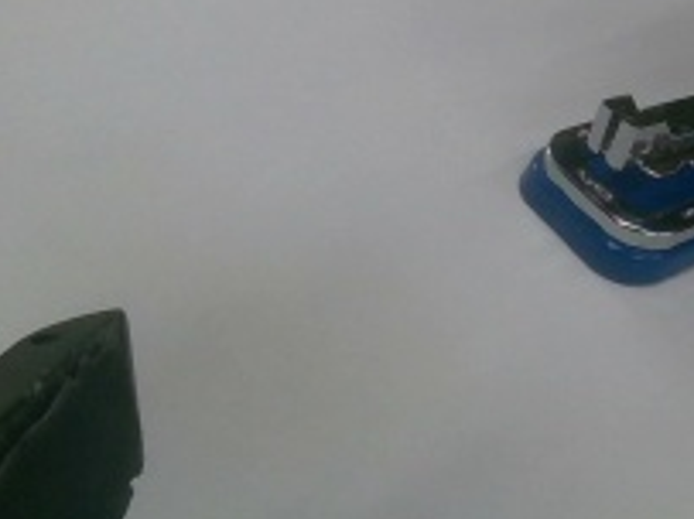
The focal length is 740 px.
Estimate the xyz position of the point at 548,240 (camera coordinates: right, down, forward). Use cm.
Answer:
(6.2, -0.6, 22.3)

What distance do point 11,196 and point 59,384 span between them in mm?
167

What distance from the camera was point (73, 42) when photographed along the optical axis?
28.9 centimetres

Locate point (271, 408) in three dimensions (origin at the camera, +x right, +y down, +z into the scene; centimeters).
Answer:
(-1.8, 3.6, 17.9)

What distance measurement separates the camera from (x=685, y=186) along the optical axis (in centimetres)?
21.9

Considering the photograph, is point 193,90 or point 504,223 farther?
point 193,90

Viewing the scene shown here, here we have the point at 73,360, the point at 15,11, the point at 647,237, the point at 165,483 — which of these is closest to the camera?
the point at 73,360

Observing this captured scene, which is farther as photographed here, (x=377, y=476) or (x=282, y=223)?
(x=282, y=223)

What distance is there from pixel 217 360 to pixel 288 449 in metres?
0.03

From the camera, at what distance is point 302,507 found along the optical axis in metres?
0.16

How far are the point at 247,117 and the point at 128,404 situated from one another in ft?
0.60

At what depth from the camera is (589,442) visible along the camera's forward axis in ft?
0.57

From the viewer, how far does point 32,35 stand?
0.29m

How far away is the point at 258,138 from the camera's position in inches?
9.94

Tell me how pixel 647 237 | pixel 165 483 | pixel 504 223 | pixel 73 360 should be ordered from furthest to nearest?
pixel 504 223, pixel 647 237, pixel 165 483, pixel 73 360

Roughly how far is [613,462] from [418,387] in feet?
0.16

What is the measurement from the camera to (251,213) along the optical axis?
0.23 m

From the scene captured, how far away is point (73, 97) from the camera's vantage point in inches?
10.43

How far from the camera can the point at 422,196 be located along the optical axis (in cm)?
23.6

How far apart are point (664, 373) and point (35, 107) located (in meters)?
0.22

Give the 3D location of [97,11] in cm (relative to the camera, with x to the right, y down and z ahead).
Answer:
(-9.9, -9.8, 30.6)

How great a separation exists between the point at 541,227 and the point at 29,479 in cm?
18.3

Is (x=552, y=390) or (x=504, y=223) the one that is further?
(x=504, y=223)
